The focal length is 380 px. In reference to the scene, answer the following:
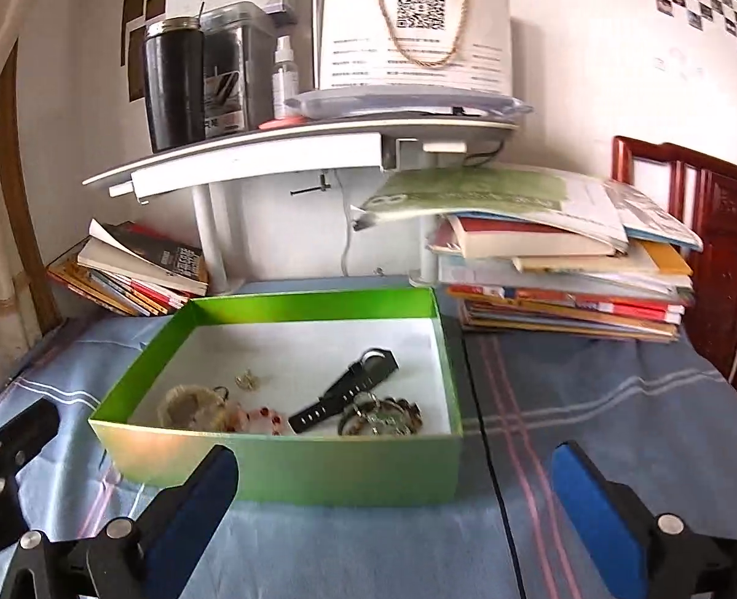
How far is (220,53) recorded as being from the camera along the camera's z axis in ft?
1.189

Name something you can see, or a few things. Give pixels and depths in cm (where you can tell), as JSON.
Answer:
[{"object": "black cable", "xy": [514, 556]}, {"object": "brown bead bracelet", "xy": [384, 416]}, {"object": "cream watch", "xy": [187, 404], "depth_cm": 30.9}, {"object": "green box", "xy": [292, 472], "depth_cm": 22.0}, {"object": "small gold trinket", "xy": [247, 377], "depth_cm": 36.9}, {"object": "red-beaded bracelet", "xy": [264, 416]}]

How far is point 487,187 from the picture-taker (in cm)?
37.1

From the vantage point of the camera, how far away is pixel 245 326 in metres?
0.410

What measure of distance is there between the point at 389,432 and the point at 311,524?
0.100 meters

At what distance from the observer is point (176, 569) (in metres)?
0.062

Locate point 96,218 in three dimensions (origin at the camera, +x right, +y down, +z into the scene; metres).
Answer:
(-0.564, -0.182, 0.625)

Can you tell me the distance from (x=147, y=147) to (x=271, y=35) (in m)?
0.314

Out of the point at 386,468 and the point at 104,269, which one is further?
the point at 104,269

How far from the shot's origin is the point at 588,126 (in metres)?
0.509

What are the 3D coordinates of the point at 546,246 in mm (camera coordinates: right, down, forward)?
(173, -55, 343)

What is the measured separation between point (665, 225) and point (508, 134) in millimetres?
196

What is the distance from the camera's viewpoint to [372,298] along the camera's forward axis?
0.386 metres

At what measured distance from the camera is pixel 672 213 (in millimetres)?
528

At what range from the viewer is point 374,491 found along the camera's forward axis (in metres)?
0.225

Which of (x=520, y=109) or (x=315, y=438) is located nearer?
(x=315, y=438)

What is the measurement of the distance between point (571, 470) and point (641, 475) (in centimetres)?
22.4

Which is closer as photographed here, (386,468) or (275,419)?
(386,468)
